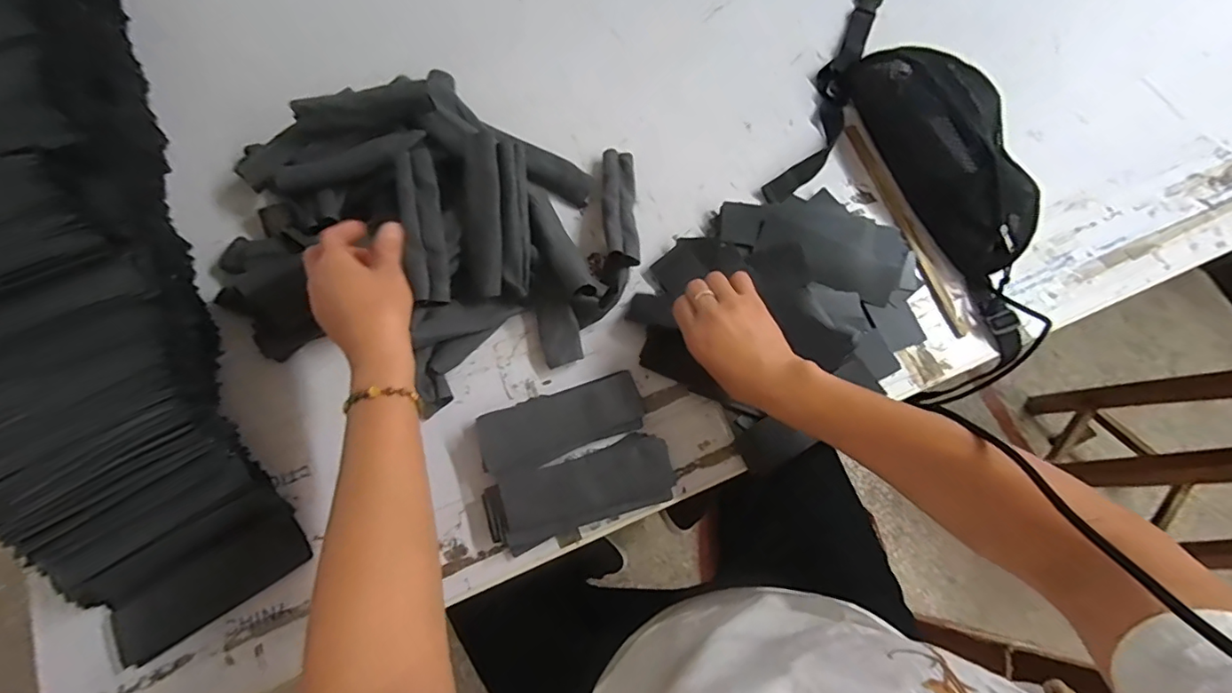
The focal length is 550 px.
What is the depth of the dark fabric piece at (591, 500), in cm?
48.5
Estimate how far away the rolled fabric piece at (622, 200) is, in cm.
57.3
